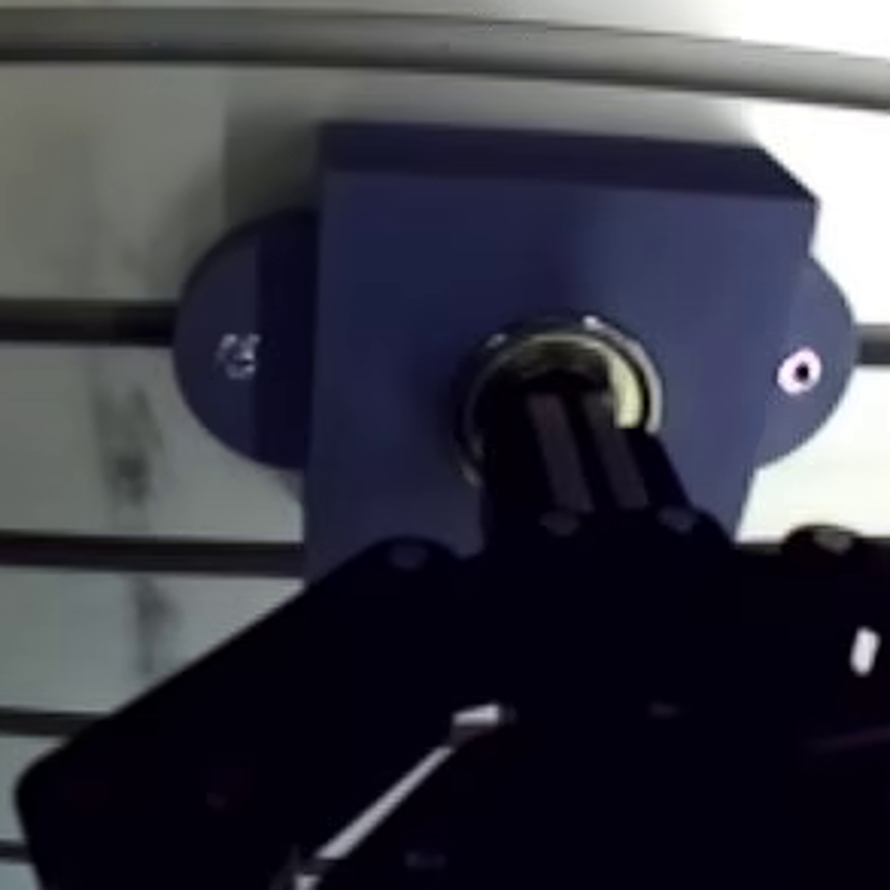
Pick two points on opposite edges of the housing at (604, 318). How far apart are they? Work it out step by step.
Physical size ≈ 11.4 cm
Opposite edges: (176, 366), (840, 292)
Apparent size = sqrt((840 - 176)^2 + (366 - 292)^2) = 668 px
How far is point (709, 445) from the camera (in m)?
0.184
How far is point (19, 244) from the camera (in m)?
0.189
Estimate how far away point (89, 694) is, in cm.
23.7
